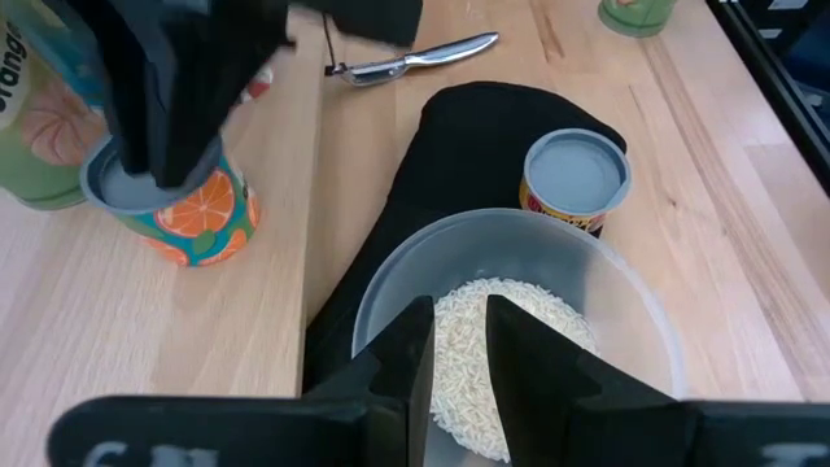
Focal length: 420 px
The distance between the lens and the grey lid is 267 mm.
For the grey lid, the width is 65 mm.
